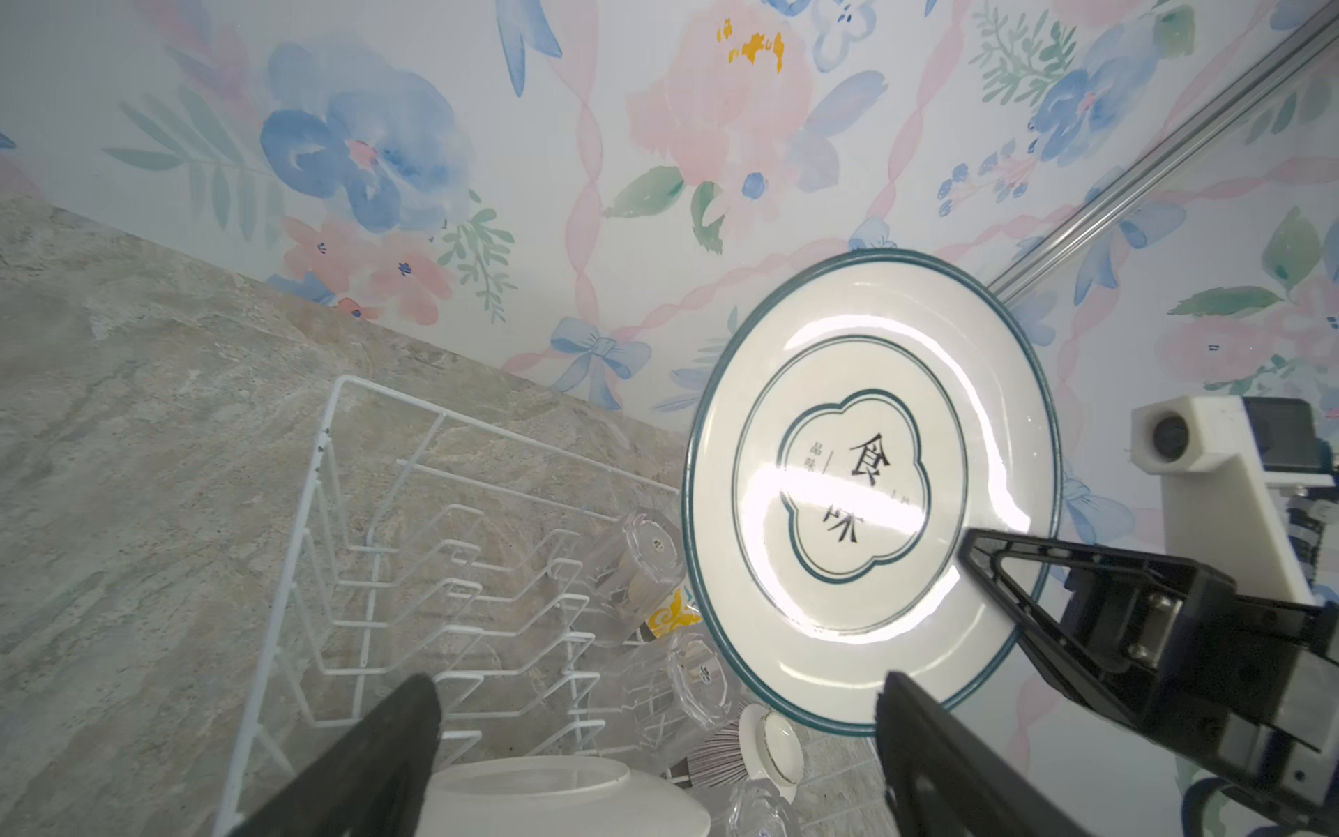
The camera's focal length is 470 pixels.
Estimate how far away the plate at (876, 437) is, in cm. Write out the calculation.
True span ≈ 18.1 cm
Edges: (783, 712), (954, 267)
Span in pixels = √((954 - 783)² + (712 - 267)²) = 477 px
Distance = focal length · true span / span in pixels = 470 · 18.1 / 477 = 17.8 cm
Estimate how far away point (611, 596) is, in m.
0.372
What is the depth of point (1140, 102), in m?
0.595
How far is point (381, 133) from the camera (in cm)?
38.7
